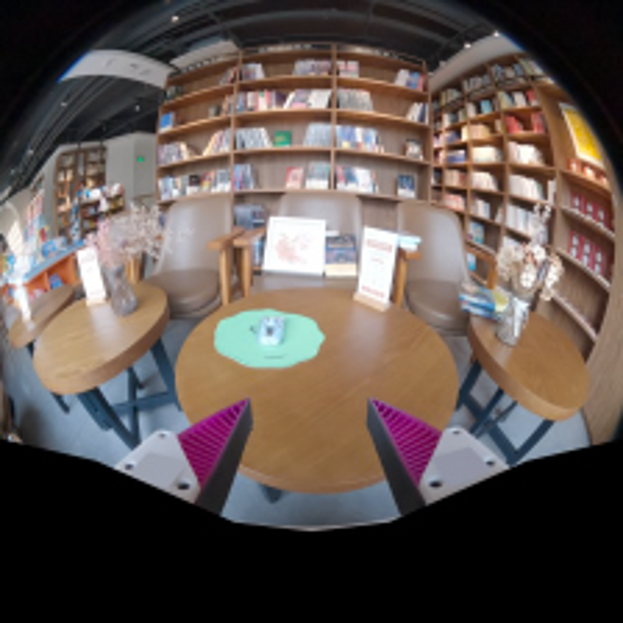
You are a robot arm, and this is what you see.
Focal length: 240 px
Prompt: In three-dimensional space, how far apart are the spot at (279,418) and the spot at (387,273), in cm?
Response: Approximately 46.5 cm.

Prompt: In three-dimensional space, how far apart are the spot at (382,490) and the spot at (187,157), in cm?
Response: Approximately 278.4 cm.

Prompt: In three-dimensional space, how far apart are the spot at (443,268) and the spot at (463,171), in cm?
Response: Approximately 282.0 cm.

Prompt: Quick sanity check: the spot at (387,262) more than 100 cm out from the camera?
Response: No.

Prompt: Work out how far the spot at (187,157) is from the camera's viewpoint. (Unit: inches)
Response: Approximately 69.6 in.

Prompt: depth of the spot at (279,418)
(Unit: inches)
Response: Approximately 13.8 in.

